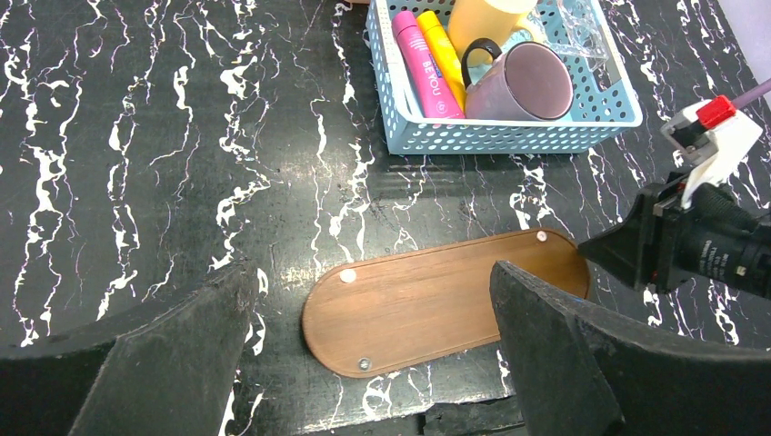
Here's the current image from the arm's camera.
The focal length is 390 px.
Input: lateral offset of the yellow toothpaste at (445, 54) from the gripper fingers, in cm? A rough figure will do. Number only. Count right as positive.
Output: 8
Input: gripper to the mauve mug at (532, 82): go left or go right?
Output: right
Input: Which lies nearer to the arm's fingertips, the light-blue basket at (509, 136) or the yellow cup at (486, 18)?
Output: light-blue basket
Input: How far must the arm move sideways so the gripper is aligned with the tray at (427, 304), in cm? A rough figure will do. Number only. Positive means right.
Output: 5
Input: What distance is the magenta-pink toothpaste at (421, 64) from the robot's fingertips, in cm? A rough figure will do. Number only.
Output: 37
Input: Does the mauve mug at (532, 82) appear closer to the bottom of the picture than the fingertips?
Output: no
